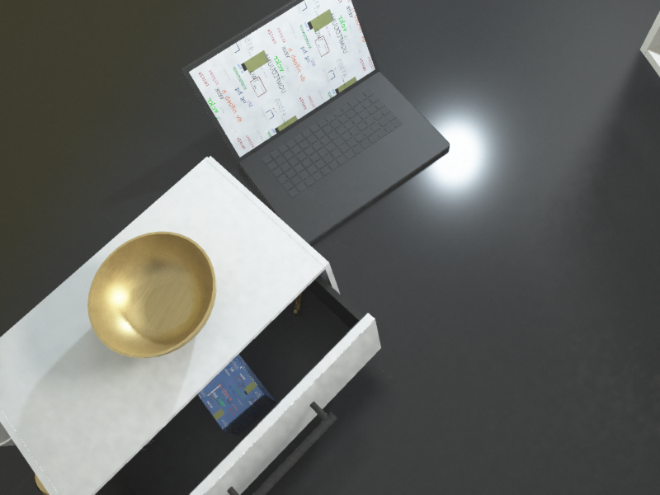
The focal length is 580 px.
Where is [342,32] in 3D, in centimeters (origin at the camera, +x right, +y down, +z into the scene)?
(2.5, -41.2, 110.8)

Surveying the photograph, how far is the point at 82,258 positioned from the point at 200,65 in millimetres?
437

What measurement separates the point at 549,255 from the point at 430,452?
0.393m

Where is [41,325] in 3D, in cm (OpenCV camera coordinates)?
(-35.9, 9.7, 71.9)

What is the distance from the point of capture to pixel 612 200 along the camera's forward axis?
3.370 feet

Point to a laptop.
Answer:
(313, 114)

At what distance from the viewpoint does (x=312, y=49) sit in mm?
1097

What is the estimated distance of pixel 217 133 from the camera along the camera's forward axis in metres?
1.196

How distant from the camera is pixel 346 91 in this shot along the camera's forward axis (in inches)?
46.35

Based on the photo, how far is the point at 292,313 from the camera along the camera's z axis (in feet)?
2.732

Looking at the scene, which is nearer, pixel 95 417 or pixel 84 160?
pixel 95 417

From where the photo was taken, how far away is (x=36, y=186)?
120.3 cm

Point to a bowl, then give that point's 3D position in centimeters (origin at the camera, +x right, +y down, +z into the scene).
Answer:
(152, 294), at (-21.9, 5.8, 71.1)

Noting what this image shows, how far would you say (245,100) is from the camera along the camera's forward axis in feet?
3.562

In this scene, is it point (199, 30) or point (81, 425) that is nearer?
point (81, 425)

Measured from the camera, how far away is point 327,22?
1084 millimetres

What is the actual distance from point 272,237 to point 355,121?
500 millimetres

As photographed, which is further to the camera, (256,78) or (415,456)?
(256,78)

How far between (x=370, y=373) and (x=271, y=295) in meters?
0.337
